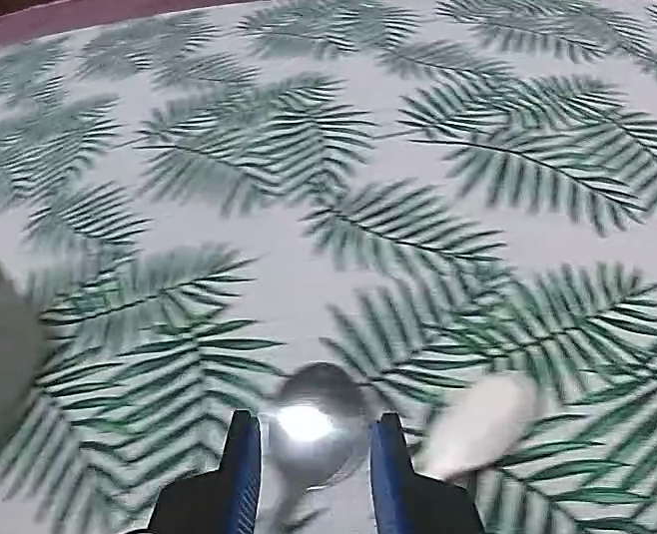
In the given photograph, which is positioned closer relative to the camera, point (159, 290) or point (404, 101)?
point (159, 290)

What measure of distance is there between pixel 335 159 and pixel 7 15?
5.070 ft

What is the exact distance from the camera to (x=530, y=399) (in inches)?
8.96

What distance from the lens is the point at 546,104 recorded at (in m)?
0.40

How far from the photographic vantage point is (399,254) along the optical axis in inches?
12.25

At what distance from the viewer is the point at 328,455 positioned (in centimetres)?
22.1

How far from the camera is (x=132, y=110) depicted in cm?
50.1

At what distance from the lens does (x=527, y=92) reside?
1.351ft

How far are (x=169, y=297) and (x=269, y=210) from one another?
0.266ft

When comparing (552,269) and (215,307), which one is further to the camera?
(215,307)

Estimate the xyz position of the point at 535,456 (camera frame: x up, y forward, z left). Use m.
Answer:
(-0.072, 0.218, -0.079)

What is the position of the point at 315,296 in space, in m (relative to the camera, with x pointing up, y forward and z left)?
(-0.015, 0.300, 0.007)

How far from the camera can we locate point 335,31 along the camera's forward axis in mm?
545

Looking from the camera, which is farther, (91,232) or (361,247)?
(91,232)

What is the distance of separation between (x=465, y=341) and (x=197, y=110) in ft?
1.02

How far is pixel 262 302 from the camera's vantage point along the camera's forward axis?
0.996 ft

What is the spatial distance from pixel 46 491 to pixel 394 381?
0.16 meters
